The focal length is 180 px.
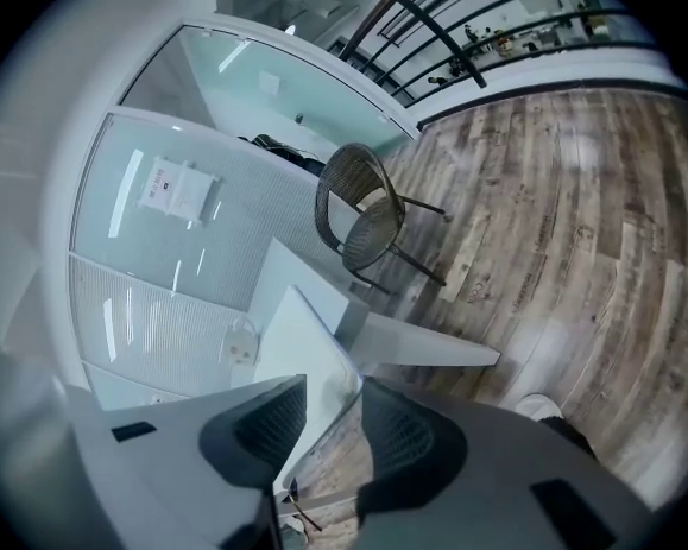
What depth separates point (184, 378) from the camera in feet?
3.559

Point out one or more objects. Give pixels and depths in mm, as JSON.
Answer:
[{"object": "wicker chair", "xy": [365, 220], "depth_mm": 949}]

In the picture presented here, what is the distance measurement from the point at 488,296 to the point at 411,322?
39.6 centimetres

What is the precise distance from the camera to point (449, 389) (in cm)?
60.3

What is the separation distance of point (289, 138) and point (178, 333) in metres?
2.276

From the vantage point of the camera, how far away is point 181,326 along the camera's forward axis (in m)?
1.016

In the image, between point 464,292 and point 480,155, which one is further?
point 480,155

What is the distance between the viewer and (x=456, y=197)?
0.906 metres

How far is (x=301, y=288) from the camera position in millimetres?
241

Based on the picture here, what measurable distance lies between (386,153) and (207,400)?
2264 millimetres

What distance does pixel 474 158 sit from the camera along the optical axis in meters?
0.850

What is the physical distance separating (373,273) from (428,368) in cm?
74.3

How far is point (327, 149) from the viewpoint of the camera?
202.3cm

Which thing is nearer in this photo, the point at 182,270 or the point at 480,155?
the point at 480,155

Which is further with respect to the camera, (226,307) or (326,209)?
(226,307)

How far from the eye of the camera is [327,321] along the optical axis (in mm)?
153

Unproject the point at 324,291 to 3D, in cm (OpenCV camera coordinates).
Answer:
(-1.9, 1.6, 17.4)

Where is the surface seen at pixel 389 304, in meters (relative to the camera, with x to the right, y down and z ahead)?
(0.275, 0.179, 1.065)
